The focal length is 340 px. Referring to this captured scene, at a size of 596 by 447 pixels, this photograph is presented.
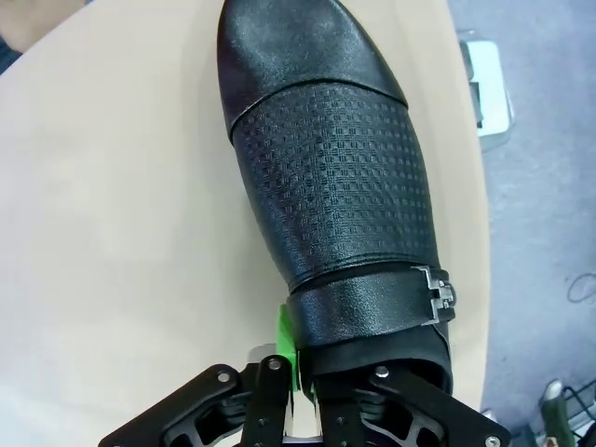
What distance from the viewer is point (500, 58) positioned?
2.989ft

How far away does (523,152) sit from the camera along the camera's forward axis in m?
1.033

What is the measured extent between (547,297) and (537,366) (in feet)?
1.787

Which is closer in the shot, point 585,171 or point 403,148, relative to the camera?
point 403,148

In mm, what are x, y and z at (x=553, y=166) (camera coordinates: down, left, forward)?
(-249, -1009, 1049)

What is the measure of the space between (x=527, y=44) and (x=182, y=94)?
1.280 meters

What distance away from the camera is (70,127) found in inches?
6.74

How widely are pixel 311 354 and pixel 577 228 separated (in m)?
1.628

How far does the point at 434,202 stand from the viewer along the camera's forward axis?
191 mm

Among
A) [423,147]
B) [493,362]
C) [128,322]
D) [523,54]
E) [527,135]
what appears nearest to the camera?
[423,147]

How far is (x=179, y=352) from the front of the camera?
24.1 centimetres

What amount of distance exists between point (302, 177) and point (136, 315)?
6.86 inches

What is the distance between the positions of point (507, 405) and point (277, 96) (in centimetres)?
230.9

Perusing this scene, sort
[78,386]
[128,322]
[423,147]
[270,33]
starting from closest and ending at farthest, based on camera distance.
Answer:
[270,33] → [423,147] → [128,322] → [78,386]

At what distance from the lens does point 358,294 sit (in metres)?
0.123

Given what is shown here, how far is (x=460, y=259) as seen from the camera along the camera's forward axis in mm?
207

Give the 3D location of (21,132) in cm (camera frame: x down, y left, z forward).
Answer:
(-6.6, 19.0, 17.0)

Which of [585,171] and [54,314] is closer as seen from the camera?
[54,314]

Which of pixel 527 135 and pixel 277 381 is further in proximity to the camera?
pixel 527 135

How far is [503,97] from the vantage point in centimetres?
96.1

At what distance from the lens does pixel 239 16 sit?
5.38 inches

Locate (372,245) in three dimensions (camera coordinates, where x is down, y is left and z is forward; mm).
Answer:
(6, -29, 131)

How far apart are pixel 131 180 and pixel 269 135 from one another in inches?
3.95
